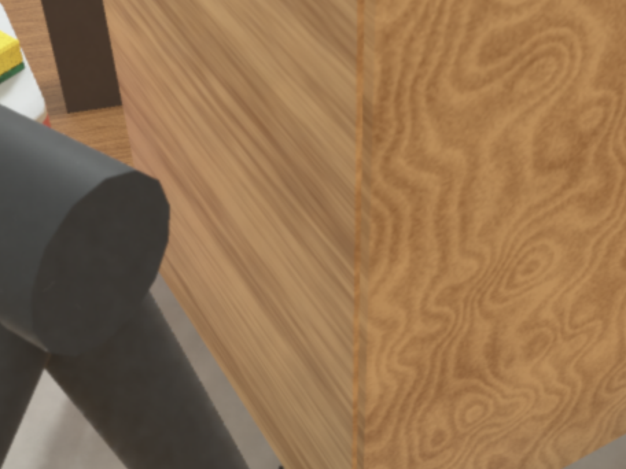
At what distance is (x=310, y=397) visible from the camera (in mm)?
741

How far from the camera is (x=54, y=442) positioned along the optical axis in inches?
35.79

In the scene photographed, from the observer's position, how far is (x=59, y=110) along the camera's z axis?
8.793 feet

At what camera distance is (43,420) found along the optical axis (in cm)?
92.5

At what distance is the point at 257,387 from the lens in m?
0.865

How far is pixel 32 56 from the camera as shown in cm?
283.3

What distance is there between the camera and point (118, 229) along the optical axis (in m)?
0.336

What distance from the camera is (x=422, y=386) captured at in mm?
676
